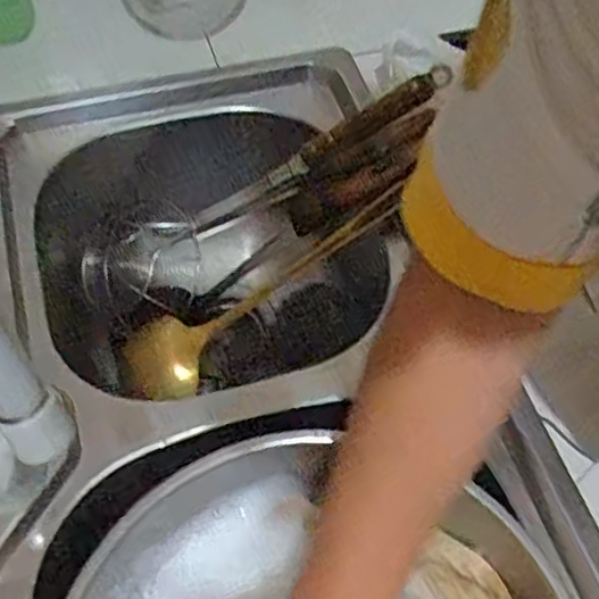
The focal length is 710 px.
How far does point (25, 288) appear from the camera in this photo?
25.08 inches

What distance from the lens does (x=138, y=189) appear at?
0.658 metres

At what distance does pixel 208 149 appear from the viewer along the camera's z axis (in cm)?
66.8

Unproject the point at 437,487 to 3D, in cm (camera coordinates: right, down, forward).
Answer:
(7.5, 10.2, 37.7)

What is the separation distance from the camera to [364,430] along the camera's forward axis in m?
0.379

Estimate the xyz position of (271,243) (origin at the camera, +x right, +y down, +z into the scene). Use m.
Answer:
(-0.025, -0.049, 0.636)

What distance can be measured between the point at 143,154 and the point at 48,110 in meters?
0.093

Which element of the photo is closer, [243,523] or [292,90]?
[243,523]

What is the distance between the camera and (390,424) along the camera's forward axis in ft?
1.234

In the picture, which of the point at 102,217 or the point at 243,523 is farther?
the point at 102,217

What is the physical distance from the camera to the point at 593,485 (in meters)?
0.465

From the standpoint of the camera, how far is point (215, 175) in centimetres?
67.3

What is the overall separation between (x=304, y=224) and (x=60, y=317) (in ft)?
0.781

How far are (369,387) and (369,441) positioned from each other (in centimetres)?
3.0

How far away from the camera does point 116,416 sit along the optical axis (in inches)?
24.76

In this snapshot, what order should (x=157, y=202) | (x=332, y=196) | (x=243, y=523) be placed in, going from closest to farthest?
1. (x=243, y=523)
2. (x=332, y=196)
3. (x=157, y=202)

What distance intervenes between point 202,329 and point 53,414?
1.200 ft

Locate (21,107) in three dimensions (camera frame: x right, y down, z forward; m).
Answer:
(-0.252, -0.173, 0.659)

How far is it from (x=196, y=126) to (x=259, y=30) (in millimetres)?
278

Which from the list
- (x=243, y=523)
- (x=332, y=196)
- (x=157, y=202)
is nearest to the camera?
(x=243, y=523)

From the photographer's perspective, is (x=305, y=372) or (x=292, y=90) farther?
(x=292, y=90)

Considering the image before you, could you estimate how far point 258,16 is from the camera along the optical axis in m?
0.863

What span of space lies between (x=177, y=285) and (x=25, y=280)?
13.2 cm
